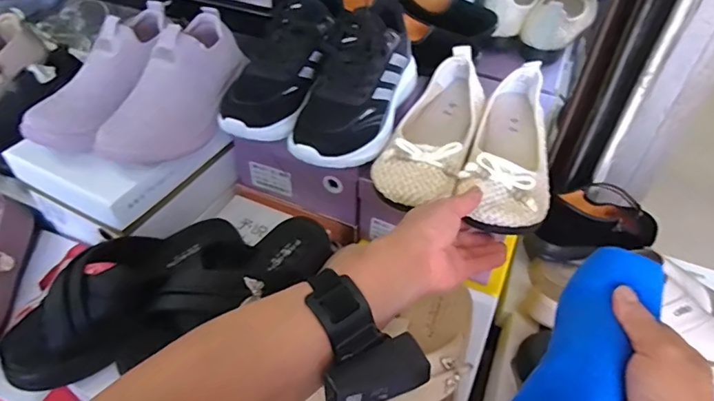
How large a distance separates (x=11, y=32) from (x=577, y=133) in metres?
0.876

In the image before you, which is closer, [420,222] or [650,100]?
[420,222]

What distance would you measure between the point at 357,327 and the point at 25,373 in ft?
1.064

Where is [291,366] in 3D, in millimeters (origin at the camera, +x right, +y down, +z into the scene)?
(-42, 107, 313)

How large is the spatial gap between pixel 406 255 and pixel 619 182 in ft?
2.409

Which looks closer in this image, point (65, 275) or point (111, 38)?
point (65, 275)

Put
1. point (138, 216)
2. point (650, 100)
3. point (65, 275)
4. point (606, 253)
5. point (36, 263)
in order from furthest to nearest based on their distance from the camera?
point (650, 100) → point (36, 263) → point (138, 216) → point (65, 275) → point (606, 253)

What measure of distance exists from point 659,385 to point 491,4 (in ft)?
2.004

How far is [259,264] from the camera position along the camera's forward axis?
1.757 ft

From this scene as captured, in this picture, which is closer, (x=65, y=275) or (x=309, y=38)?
(x=65, y=275)

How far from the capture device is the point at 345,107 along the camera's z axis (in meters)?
0.519

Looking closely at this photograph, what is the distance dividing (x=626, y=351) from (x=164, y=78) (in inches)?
19.80

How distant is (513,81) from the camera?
59.7cm

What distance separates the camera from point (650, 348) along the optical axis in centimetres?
31.4

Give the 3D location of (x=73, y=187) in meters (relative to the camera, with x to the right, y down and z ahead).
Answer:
(-0.296, -0.014, 0.507)

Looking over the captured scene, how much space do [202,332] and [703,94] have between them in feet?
2.844

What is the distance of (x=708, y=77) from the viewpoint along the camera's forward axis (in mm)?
779

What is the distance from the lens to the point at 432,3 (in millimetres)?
772

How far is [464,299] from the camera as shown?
1.723 feet

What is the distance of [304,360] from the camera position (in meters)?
0.320

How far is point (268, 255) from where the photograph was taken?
1.781 ft

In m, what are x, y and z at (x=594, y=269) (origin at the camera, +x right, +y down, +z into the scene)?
(0.182, 0.052, 0.371)

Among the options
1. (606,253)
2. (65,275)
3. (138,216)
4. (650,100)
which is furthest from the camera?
(650,100)
